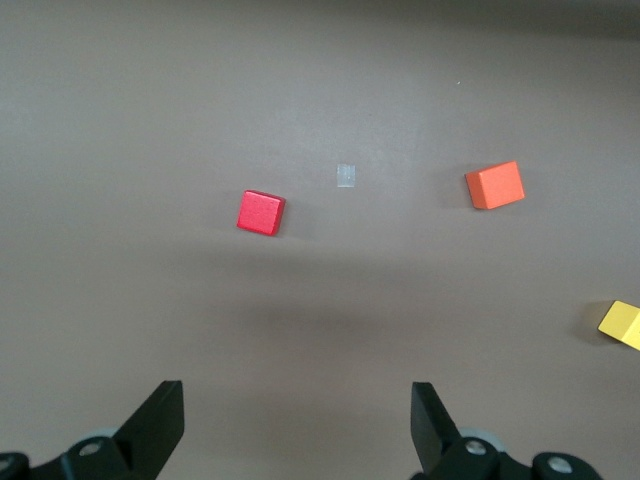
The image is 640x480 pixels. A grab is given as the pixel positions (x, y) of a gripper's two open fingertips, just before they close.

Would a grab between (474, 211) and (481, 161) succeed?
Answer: Yes

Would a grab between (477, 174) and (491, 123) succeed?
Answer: No

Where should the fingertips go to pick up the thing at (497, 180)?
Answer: [[483, 154], [500, 214]]

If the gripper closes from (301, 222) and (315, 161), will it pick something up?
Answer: No

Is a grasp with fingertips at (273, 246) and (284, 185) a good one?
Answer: Yes

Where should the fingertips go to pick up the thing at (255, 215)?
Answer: [[236, 205], [289, 219]]

